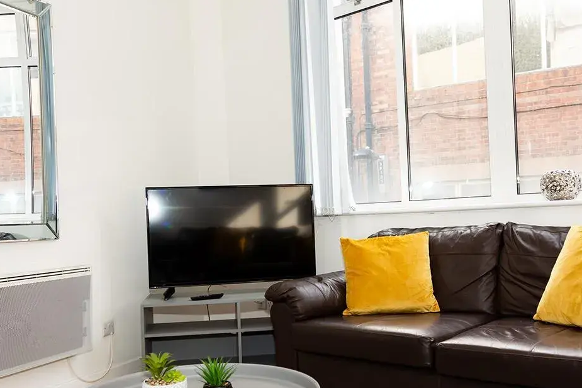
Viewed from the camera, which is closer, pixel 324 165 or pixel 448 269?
pixel 448 269

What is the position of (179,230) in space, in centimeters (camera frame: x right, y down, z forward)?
(-71, 24, 388)

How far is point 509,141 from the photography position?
3.60 m

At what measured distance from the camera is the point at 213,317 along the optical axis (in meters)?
4.41

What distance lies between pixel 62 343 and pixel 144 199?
3.94 ft

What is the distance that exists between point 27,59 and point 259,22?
6.09 ft

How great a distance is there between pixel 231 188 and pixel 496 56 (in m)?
1.82

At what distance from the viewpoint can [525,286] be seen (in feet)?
9.88

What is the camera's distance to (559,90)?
3.49 m

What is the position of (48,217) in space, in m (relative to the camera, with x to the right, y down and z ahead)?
(-1.39, 0.14, 3.48)

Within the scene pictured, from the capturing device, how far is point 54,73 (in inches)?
142

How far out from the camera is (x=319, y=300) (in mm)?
3201

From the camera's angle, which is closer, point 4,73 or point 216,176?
point 4,73

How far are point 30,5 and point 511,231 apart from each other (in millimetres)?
2934

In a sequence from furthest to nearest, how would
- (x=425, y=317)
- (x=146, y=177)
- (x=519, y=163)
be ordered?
(x=146, y=177)
(x=519, y=163)
(x=425, y=317)

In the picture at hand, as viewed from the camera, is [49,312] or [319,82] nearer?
[49,312]

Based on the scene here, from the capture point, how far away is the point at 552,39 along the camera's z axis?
3.53 m

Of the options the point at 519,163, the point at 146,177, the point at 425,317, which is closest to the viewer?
the point at 425,317

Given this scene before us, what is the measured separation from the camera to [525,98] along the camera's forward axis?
11.8 ft

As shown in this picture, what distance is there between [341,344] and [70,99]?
221cm

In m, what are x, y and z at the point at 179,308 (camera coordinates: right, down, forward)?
(-0.81, 0.83, 4.37)

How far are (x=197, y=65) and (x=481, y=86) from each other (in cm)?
225

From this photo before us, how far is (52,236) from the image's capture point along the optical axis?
3490 mm
